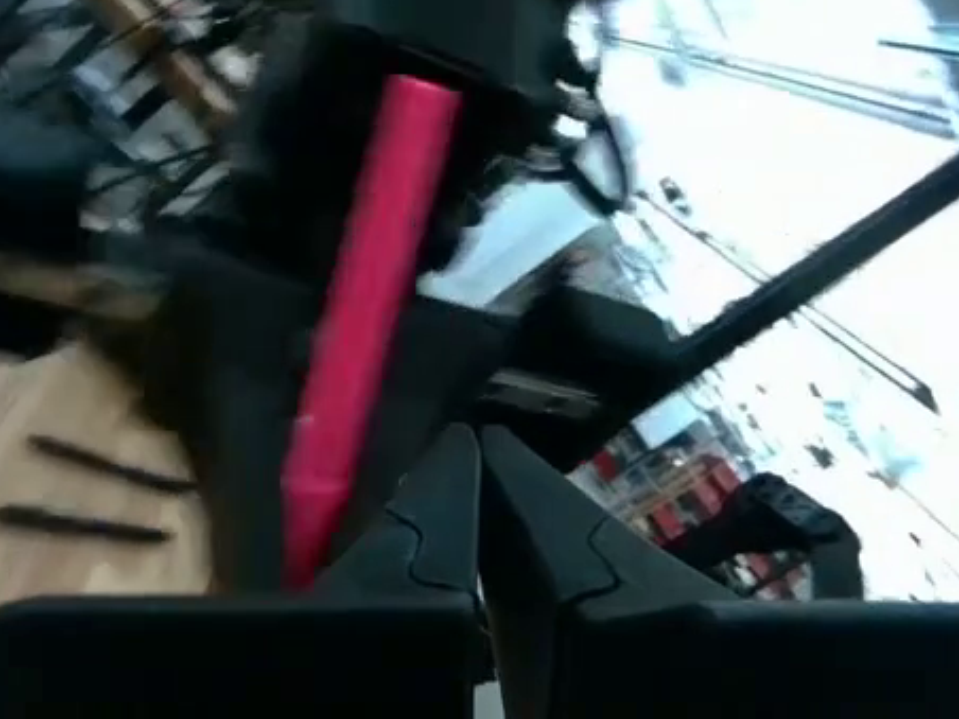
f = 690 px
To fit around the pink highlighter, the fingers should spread 1.3 cm.
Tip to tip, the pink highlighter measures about 9.1 cm.
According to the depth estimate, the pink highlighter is 12.2 cm from the camera.
